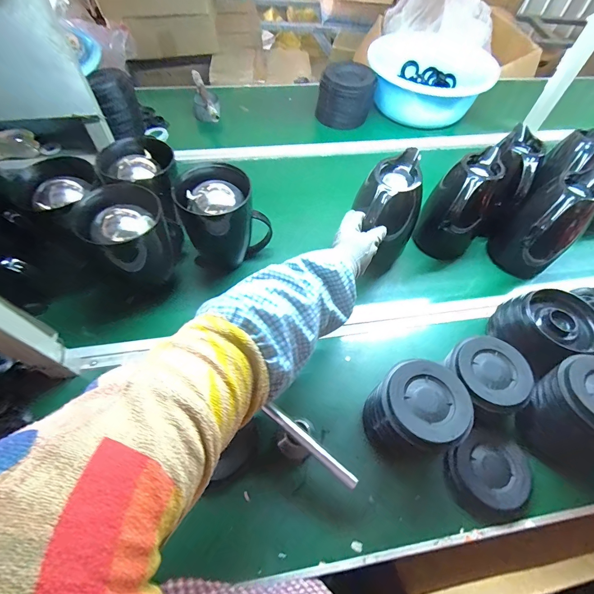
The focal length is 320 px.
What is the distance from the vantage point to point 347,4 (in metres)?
2.043

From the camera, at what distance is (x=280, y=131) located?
1.065 metres

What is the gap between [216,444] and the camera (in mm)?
244

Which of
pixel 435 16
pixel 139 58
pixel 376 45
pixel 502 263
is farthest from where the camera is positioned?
pixel 435 16

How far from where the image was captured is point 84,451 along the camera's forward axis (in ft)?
0.564

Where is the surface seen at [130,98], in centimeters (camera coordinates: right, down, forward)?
(-42.5, -50.5, 82.7)

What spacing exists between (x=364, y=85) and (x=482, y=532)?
1.025 metres

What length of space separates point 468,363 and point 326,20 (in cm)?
257.4

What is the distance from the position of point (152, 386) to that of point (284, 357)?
0.462 feet

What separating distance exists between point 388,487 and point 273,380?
11.85 inches

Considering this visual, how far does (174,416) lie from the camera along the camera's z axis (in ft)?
0.732

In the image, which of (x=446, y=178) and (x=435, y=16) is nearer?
(x=446, y=178)

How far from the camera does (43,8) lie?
638 mm

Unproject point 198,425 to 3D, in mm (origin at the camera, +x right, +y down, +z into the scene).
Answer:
(-71, 93, 235)

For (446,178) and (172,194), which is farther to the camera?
(446,178)

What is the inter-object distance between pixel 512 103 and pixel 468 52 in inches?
9.21

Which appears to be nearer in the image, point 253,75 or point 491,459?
point 491,459

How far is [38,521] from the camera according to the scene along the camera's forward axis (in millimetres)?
143

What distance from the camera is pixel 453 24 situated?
141.2 centimetres

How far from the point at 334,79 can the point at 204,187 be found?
585 millimetres

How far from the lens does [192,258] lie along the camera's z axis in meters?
0.677

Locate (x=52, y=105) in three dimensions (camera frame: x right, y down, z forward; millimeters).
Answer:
(-648, -507, 859)

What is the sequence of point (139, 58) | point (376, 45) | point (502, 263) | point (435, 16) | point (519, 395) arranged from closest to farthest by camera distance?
point (519, 395) < point (502, 263) < point (376, 45) < point (139, 58) < point (435, 16)
